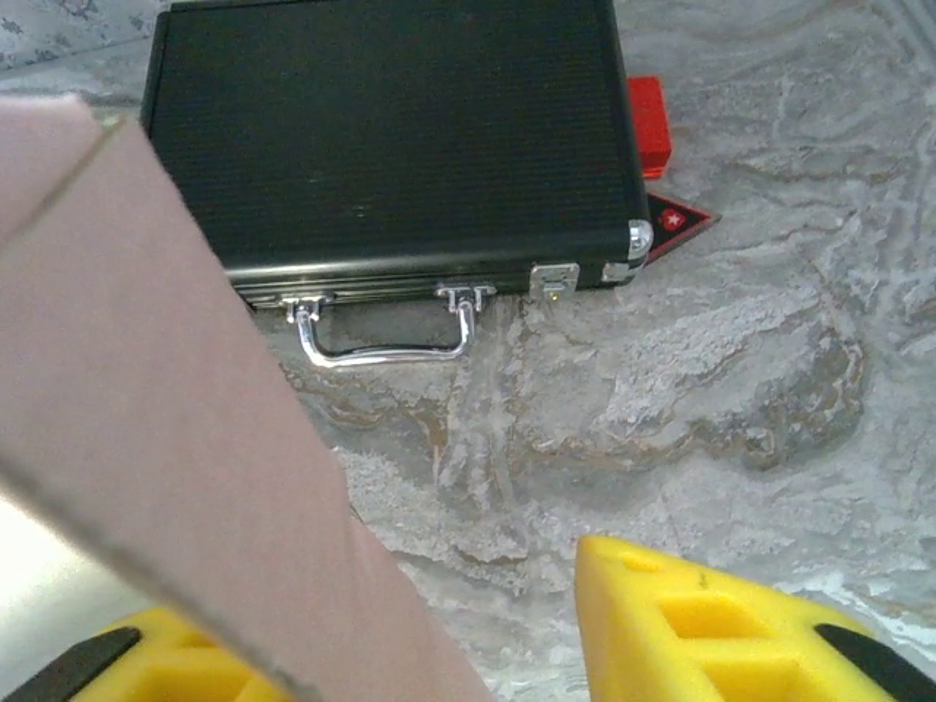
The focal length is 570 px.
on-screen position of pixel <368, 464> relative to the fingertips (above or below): above
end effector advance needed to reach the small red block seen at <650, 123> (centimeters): 32.1
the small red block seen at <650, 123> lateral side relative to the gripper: right
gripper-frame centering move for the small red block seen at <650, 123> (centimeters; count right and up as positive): [11.5, 4.9]
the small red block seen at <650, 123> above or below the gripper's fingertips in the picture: above
